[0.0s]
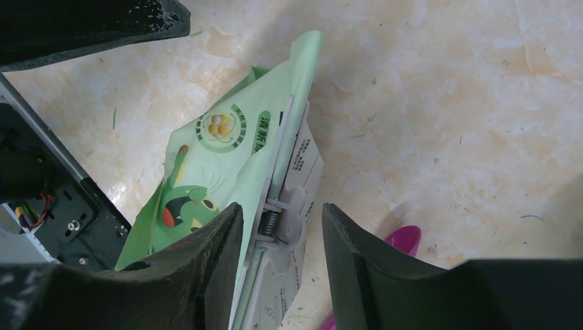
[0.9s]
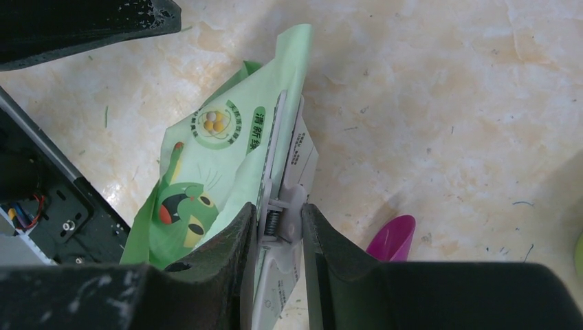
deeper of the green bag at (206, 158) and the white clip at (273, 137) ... the green bag
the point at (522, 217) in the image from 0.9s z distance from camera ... 12.0 inches
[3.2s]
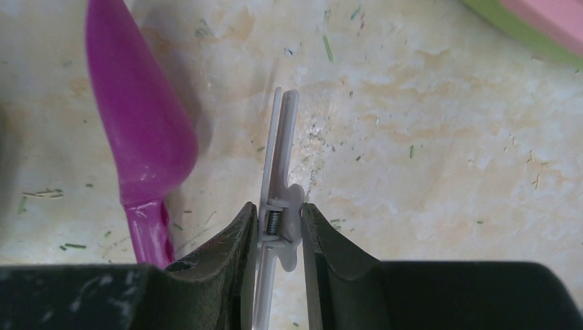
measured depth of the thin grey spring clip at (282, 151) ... 6.3 inches
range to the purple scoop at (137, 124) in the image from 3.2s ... 5.9 inches
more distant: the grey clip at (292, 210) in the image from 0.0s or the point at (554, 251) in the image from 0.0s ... the point at (554, 251) in the image from 0.0s
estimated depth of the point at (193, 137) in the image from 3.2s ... 7.0 inches
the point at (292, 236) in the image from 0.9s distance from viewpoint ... 5.7 inches
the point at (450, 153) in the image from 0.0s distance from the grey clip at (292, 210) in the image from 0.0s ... 8.5 inches
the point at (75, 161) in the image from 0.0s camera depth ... 15.4 inches
